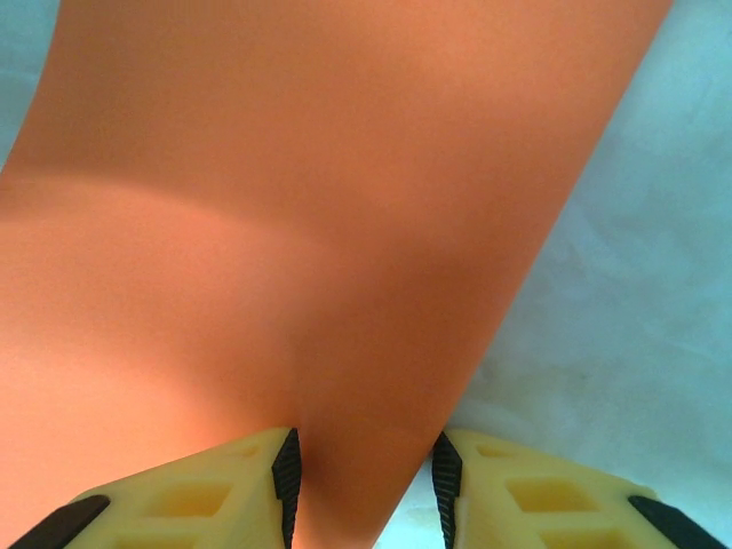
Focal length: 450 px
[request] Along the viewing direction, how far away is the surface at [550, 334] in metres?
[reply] 0.084 m.
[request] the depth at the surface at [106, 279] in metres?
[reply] 0.092 m.
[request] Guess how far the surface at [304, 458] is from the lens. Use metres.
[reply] 0.097 m.
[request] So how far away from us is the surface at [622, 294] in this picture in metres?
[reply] 0.081 m.
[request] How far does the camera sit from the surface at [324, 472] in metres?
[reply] 0.097 m.
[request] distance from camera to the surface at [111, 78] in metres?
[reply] 0.082 m.
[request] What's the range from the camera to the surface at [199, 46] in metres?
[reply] 0.079 m.
